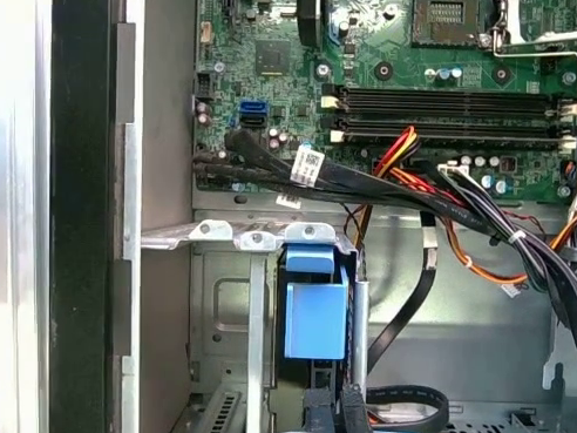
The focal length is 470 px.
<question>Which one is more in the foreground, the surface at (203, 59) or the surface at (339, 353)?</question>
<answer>The surface at (339, 353)</answer>
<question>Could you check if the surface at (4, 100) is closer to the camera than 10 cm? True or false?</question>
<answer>False</answer>
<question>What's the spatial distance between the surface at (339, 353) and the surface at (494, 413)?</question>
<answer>21.3 cm</answer>
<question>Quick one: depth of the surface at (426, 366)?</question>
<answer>31.9 cm</answer>
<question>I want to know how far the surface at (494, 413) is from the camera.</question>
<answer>31.3 cm</answer>
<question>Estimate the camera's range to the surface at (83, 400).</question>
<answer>15.0 cm</answer>
